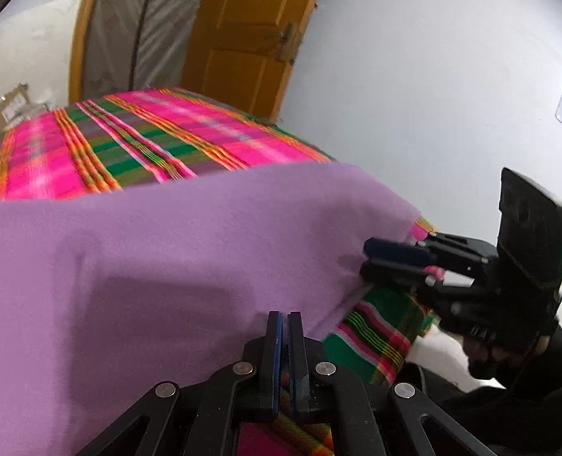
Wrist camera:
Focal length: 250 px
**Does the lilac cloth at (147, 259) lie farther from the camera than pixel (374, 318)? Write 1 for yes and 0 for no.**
0

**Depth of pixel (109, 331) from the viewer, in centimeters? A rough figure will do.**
10 centimeters

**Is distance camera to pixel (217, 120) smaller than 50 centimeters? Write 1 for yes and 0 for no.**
1

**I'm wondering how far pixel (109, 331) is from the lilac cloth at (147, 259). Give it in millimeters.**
49 millimeters

